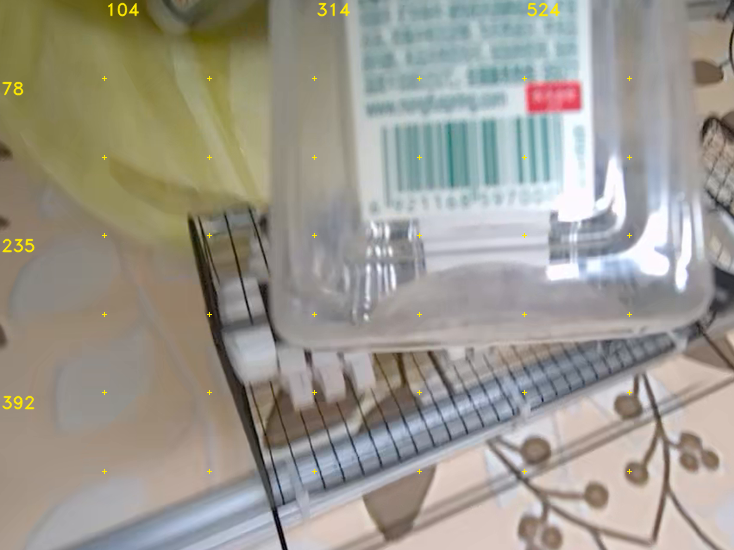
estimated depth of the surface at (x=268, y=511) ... 14.7 inches.
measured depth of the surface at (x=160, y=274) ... 20.3 inches.
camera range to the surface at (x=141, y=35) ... 17.7 inches.
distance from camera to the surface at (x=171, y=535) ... 14.6 inches.
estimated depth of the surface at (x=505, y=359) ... 17.4 inches.
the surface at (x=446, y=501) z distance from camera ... 15.7 inches.
